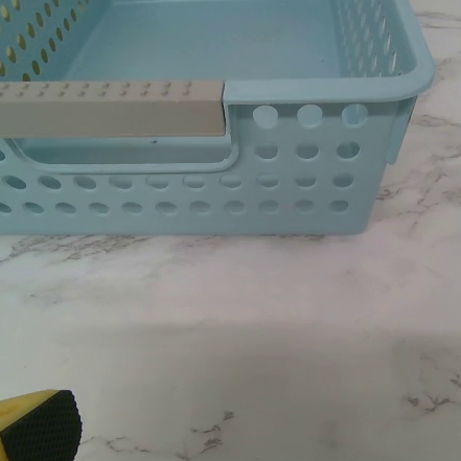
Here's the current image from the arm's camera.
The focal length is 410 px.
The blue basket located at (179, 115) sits 3.5 inches from the gripper's fingertips.
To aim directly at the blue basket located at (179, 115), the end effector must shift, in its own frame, up.
